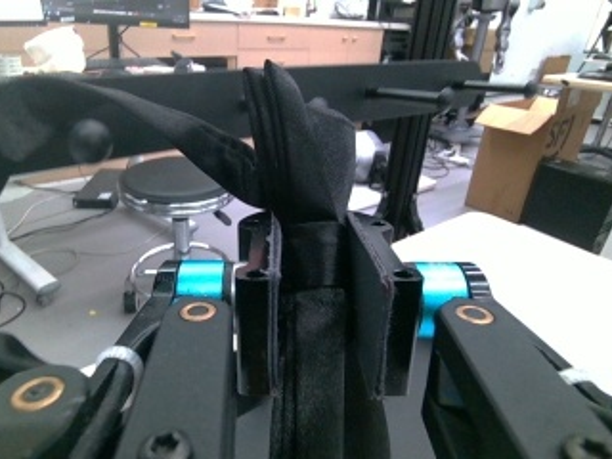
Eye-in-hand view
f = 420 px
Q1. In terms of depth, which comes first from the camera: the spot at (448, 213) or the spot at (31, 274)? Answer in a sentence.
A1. Of the spot at (31, 274) and the spot at (448, 213), the one nearer the lens is the spot at (31, 274).

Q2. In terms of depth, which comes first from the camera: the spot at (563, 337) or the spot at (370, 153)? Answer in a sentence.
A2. Of the spot at (370, 153) and the spot at (563, 337), the one nearer the lens is the spot at (563, 337).

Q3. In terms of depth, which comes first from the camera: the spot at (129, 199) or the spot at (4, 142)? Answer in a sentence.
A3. Of the spot at (4, 142) and the spot at (129, 199), the one nearer the lens is the spot at (4, 142).

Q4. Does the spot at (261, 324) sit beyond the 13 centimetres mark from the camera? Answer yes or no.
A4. No

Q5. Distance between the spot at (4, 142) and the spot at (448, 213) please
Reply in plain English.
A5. Straight-line distance, the spot at (4, 142) to the spot at (448, 213): 226.2 centimetres.

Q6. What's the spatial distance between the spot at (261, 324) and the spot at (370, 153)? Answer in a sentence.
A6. A straight line from the spot at (261, 324) to the spot at (370, 153) would be 223.8 centimetres long.

